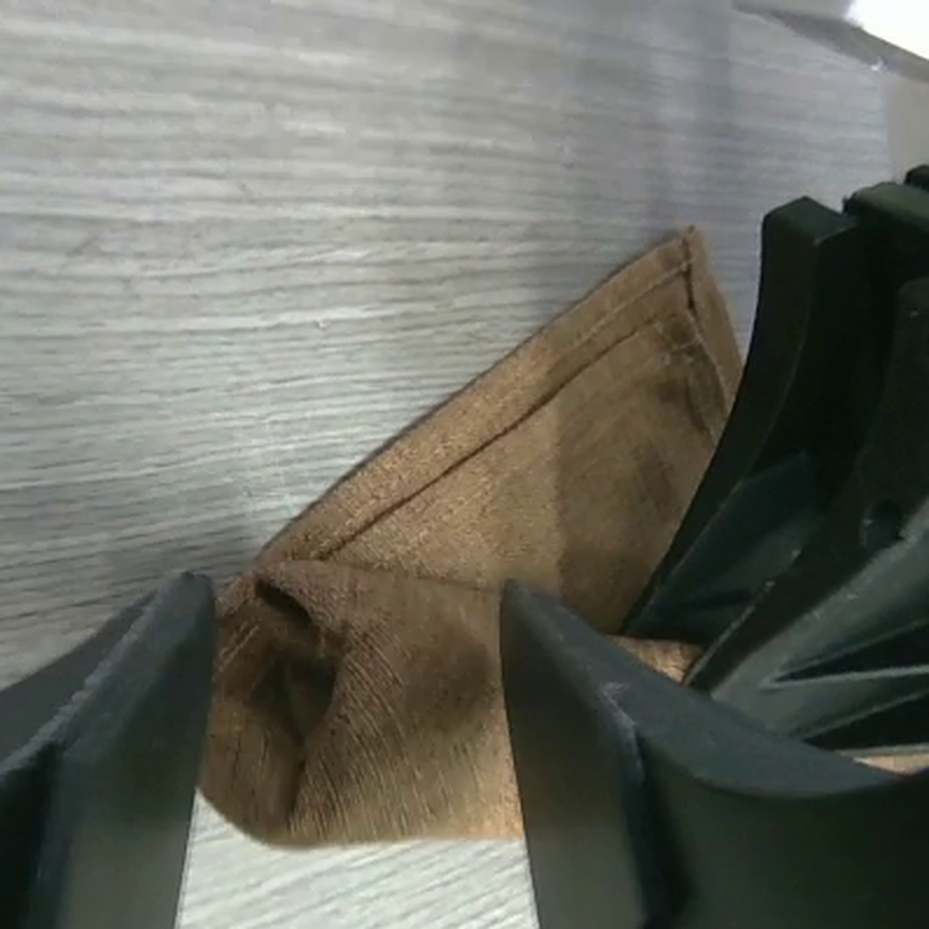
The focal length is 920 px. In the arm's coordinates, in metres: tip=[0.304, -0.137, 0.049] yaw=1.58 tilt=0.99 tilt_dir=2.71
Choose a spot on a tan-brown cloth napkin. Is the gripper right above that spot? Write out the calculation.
Tan-brown cloth napkin: at (360, 731)
Going straight down, the gripper lands at: (276, 585)
Gap right in the image ~ 0.008 m
Gap up in the image ~ -0.025 m
Image right, in the arm's axes = (cos(yaw), sin(yaw)) = (cos(1.58), sin(1.58)) = (-0.009, 1.000)
Image up, in the arm's axes = (-sin(yaw), cos(yaw)) = (-1.000, -0.009)
Move = gap right * image right + gap up * image up = 0.008 * (-0.009, 1.000) + (-0.025) * (-1.000, -0.009) = (0.025, 0.008) m
Goal = tip + move = (0.304, -0.137) + (0.025, 0.008) = (0.329, -0.129) m
Distance to move = sqrt(0.025**2 + 0.008**2) = 0.026 m
Lined up (within 0.02 m)? 0.026 >= 0.02, so no
